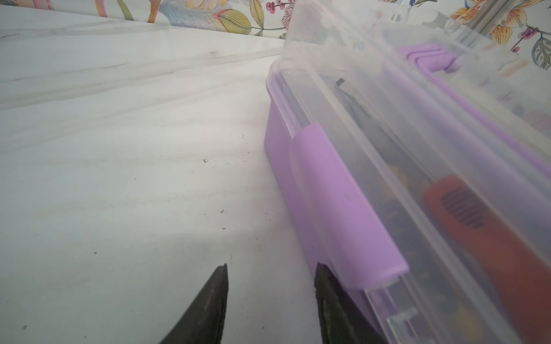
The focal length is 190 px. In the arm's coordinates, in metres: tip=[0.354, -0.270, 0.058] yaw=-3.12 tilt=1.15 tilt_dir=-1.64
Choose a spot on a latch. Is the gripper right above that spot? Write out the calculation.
Latch: pixel (343, 208)
Spot straight below the gripper: (256, 294)
Error right in the picture ≈ 0.020 m
Error up in the picture ≈ 0.017 m
Picture right, in the arm's axes = (cos(yaw), sin(yaw)) = (cos(-3.12), sin(-3.12)) = (-1.000, -0.022)
Picture up, in the arm's axes = (-sin(yaw), cos(yaw)) = (0.022, -1.000)
Move = error right · picture right + error up · picture up = 0.020 · (-1.000, -0.022) + 0.017 · (0.022, -1.000) = (-0.020, -0.017) m
Goal = tip + move = (0.354, -0.270) + (-0.020, -0.017) = (0.334, -0.287) m
Length of the move = √((-0.020)² + (-0.017)²) = 0.026 m
Lined up (within 0.02 m)? 0.026 ≥ 0.02, so no
